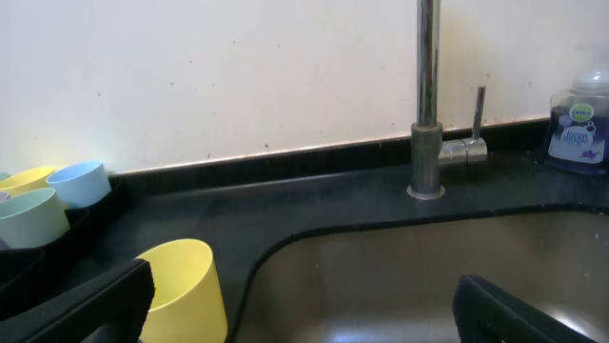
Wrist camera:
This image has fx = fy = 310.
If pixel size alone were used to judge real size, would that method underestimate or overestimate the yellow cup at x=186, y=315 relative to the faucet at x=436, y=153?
overestimate

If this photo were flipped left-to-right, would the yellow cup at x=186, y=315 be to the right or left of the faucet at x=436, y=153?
right

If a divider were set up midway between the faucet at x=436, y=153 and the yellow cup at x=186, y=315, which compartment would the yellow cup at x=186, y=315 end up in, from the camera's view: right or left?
left

